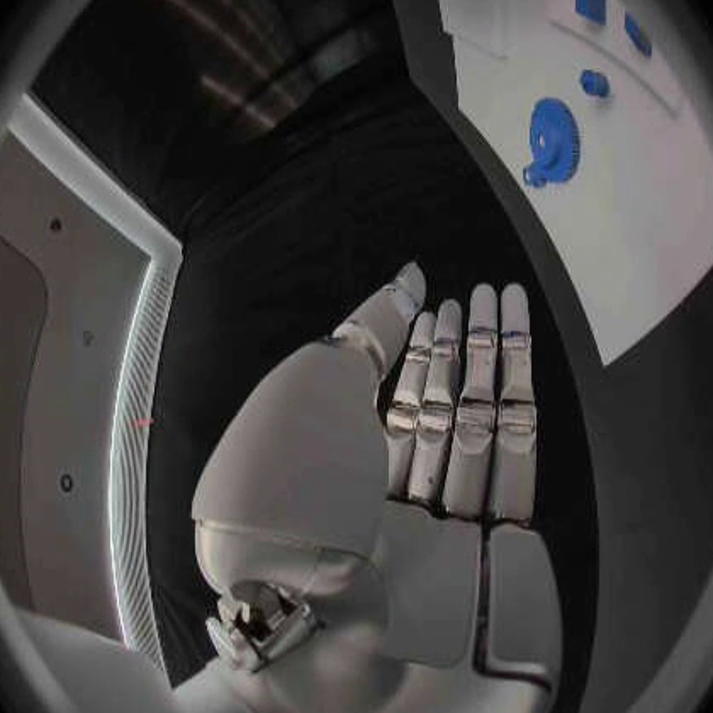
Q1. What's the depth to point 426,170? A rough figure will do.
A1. Approx. 75 cm.

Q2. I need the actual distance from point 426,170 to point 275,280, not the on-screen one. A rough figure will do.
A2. Approx. 69 cm.

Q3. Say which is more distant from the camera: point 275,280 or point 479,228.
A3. Point 275,280.

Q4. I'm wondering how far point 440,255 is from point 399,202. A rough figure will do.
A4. Approx. 24 cm.

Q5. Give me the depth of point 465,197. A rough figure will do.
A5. Approx. 67 cm.

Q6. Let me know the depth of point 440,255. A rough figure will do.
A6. Approx. 66 cm.

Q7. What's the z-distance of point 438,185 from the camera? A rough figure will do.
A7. Approx. 72 cm.

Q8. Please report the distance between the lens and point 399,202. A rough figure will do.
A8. Approx. 76 cm.

